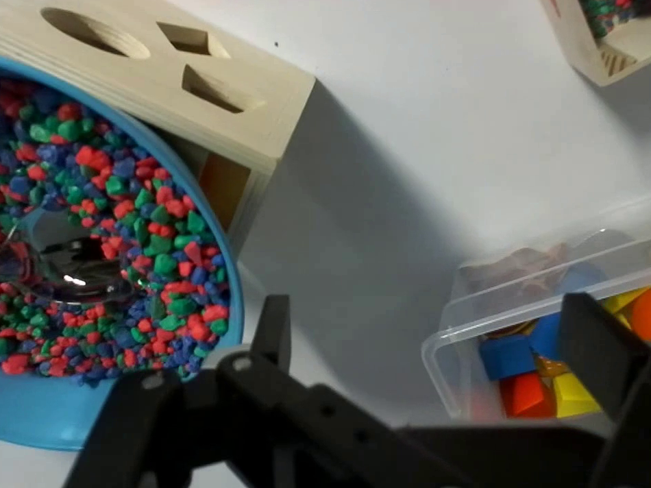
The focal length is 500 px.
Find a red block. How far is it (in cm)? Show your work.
Position in the image: (527, 396)
Endpoints: (502, 401), (552, 392)
Size in the image = √((552 − 502)² + (401 − 392)²) = 51 px
Real size ≈ 4.0 cm
Distance = focal length × real size / size in the image = 500 × 4.0 / 51 = 39.2 cm
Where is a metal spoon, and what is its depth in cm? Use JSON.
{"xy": [61, 271], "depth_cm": 21.0}
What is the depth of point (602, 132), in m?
0.331
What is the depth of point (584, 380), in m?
0.144
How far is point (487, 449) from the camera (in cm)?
9.0
